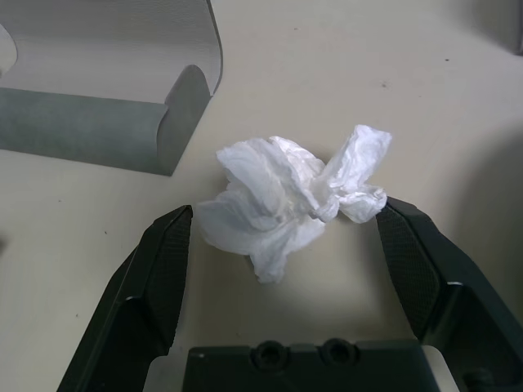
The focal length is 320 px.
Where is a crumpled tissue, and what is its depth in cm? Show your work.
Position in the image: (291, 201)
Endpoints: (198, 218), (386, 194)
Apparent size = sqrt((386 - 198)^2 + (218 - 194)^2) = 190 px
Actual size: about 6.8 cm
Depth = focal length * actual size / apparent size = 320 * 6.8 / 190 = 11.5 cm
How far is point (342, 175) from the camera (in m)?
0.11
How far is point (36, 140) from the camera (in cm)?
14.4
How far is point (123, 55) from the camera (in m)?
0.21
